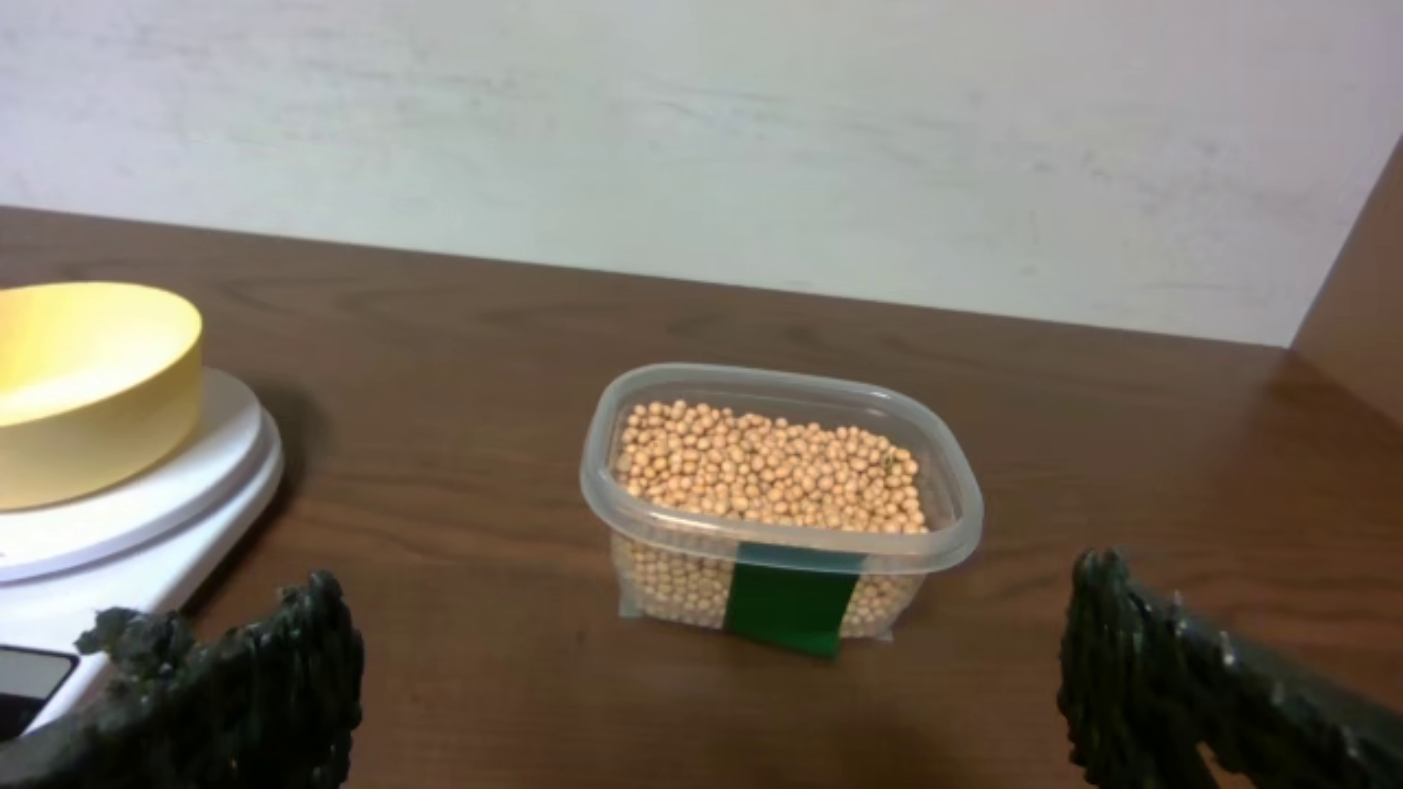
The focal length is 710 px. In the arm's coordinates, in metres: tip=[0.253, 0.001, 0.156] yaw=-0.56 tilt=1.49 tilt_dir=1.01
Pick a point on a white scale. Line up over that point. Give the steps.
White scale: at (123, 546)
Going straight down, the gripper lands: below the picture
Error right in the picture ≈ -0.205 m
Error up in the picture ≈ 0.136 m
Picture right, in the arm's axes = (cos(yaw), sin(yaw)) = (cos(-0.56), sin(-0.56)) = (0.847, -0.531)
Picture up, in the arm's axes = (-sin(yaw), cos(yaw)) = (0.531, 0.847)
Move = error right × picture right + error up × picture up = -0.205 × (0.847, -0.531) + 0.136 × (0.531, 0.847) = (-0.101, 0.224) m
Target = tip + move = (0.253, 0.001) + (-0.101, 0.224) = (0.152, 0.225) m
Distance to move = √((-0.101)² + 0.224²) = 0.246 m
Lined up before the move (within 0.02 m)? 0.246 ≥ 0.02, so no
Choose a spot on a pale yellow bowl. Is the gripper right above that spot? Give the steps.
Pale yellow bowl: at (99, 338)
Going straight down, the gripper lands: below the picture
Error right in the picture ≈ -0.268 m
Error up in the picture ≈ 0.226 m
Picture right, in the arm's axes = (cos(yaw), sin(yaw)) = (cos(-0.56), sin(-0.56)) = (0.847, -0.531)
Picture up, in the arm's axes = (-sin(yaw), cos(yaw)) = (0.531, 0.847)
Move = error right × picture right + error up × picture up = -0.268 × (0.847, -0.531) + 0.226 × (0.531, 0.847) = (-0.107, 0.334) m
Target = tip + move = (0.253, 0.001) + (-0.107, 0.334) = (0.146, 0.335) m
Distance to move = √((-0.107)² + 0.334²) = 0.351 m
Lined up (within 0.02 m)? 0.351 ≥ 0.02, so no
